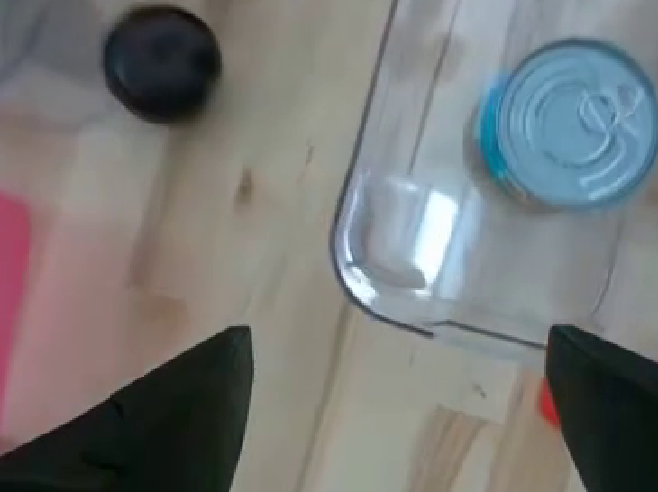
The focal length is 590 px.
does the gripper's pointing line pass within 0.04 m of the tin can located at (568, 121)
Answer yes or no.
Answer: No
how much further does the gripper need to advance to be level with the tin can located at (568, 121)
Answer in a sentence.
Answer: The fingertips would come level with the tin can located at (568, 121) after a forward move of 0.199 m.
